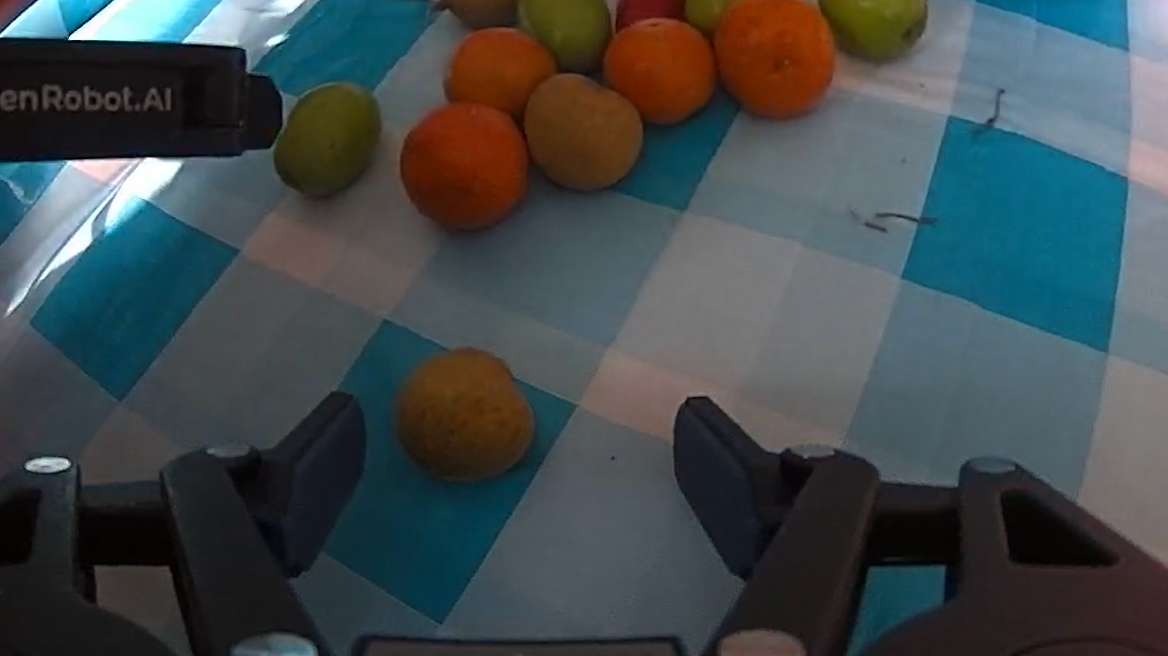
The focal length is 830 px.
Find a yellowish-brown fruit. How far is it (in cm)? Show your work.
Pixel: (464, 413)
Edges: (426, 359), (496, 476)
Span in pixels = √((496 - 426)² + (476 - 359)²) = 136 px
Physical span ≈ 2.8 cm
Depth = focal length · physical span / span in pixels = 830 · 2.8 / 136 = 17.1 cm
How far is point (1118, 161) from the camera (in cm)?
18.4
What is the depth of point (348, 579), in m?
0.17
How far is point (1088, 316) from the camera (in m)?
0.16
